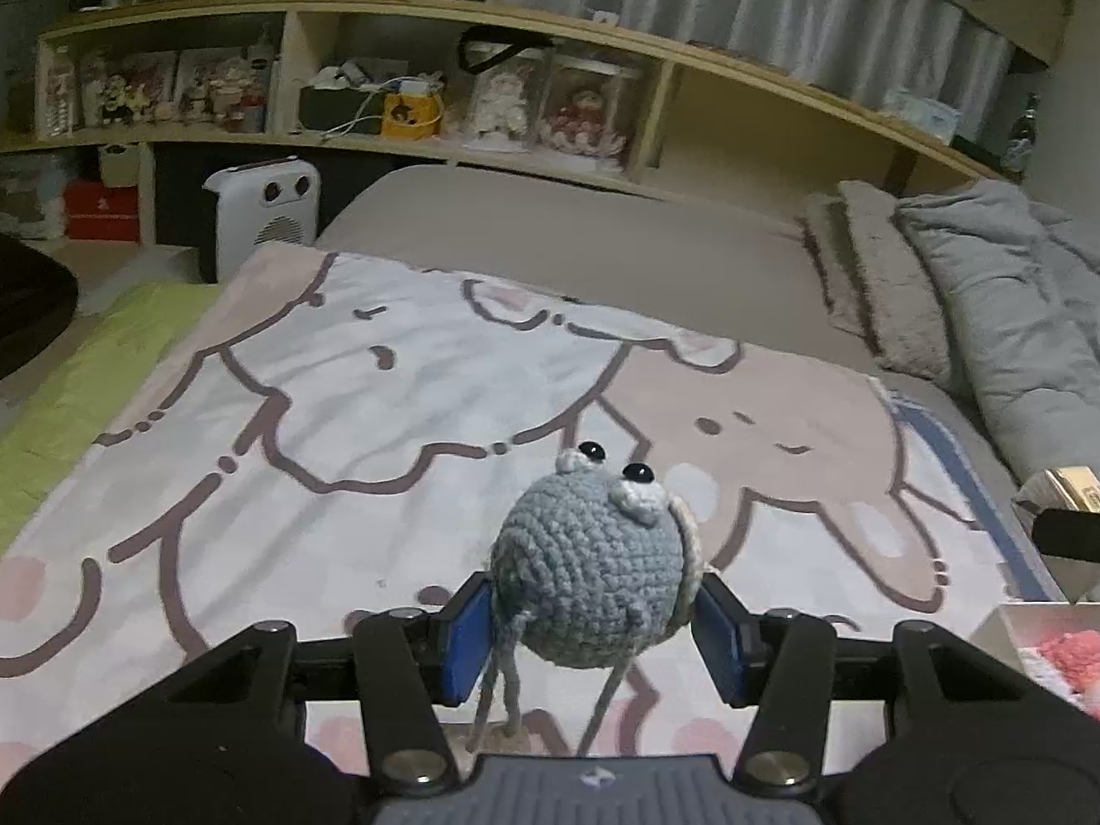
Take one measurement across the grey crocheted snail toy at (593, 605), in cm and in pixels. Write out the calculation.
Real span ~ 4.5 cm
Edge pixels: (491, 592), (687, 618)
Apparent span = sqrt((687 - 491)**2 + (618 - 592)**2) = 198 px
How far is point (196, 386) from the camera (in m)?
0.381
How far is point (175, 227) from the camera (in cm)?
103.3
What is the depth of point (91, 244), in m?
0.994
